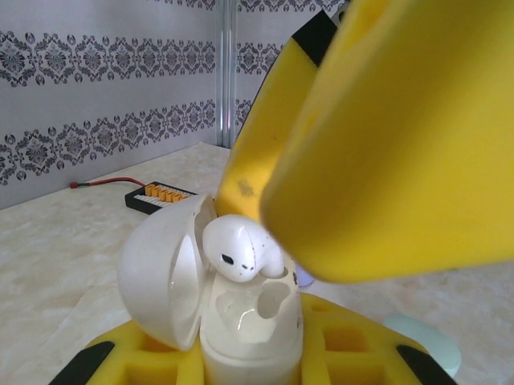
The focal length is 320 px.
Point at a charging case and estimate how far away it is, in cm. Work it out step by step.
Position in the image: (249, 322)
Endpoints: (135, 230), (299, 359)
Apparent size = √((299 − 135)² + (359 − 230)²) = 209 px
True size ≈ 4.0 cm
Depth = focal length × true size ÷ apparent size = 320 × 4.0 ÷ 209 = 6.1 cm
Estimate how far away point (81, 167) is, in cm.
55.2
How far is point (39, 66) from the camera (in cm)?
45.8
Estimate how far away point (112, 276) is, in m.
0.342
